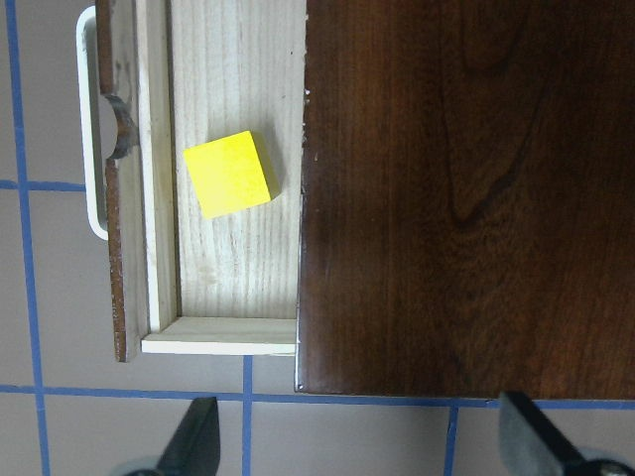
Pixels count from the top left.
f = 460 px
**Question:** What's the straight-line gap from fingertip to the yellow block at x=230, y=169? In inches, please.
**Answer:** 7.9 inches

**Question:** What's the straight-line gap from fingertip to the white handle at x=86, y=25? In inches, please.
**Answer:** 12.3 inches

